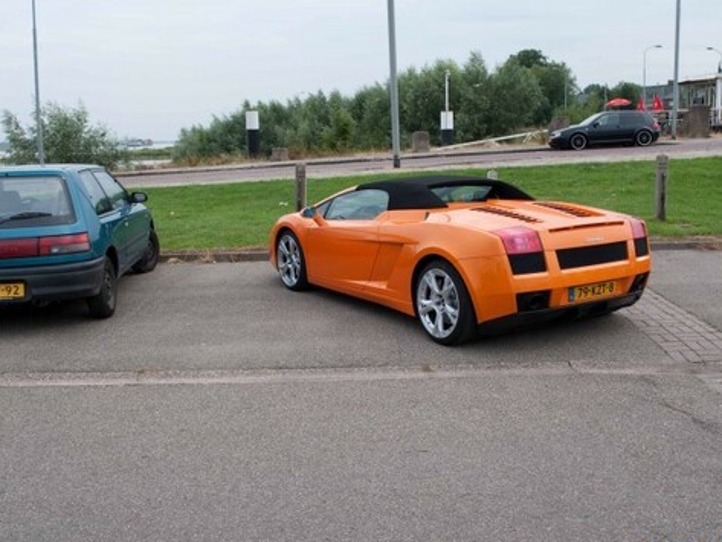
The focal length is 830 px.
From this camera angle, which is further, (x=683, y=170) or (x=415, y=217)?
(x=683, y=170)

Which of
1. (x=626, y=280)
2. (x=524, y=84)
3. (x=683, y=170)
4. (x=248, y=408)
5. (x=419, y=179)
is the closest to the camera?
(x=248, y=408)

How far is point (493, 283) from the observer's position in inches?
236

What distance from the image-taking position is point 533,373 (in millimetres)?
5744

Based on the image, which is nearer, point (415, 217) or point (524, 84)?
point (415, 217)

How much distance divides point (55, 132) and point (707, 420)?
36398 millimetres

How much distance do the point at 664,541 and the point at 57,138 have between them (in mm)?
37221

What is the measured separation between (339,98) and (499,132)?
12717 millimetres

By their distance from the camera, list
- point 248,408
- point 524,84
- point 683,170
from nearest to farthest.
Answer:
point 248,408 → point 683,170 → point 524,84

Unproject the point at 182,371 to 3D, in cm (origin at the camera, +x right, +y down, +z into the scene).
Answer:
(-130, 73, 608)

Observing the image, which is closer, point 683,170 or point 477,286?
point 477,286

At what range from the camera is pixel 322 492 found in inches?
153

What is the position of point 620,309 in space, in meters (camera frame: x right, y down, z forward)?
(2.28, 0.34, 7.18)

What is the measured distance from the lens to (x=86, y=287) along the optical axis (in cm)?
731

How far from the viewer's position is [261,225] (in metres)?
13.1

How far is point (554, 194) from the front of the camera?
598 inches

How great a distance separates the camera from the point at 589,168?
60.1 feet

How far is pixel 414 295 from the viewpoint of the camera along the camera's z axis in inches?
268

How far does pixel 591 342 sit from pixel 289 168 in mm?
23520

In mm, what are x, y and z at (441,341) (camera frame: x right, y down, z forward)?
(635, 550, 6465)

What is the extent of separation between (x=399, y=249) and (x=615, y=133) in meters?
23.1

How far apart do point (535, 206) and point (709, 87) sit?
117 feet

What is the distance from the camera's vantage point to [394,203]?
7.39 m
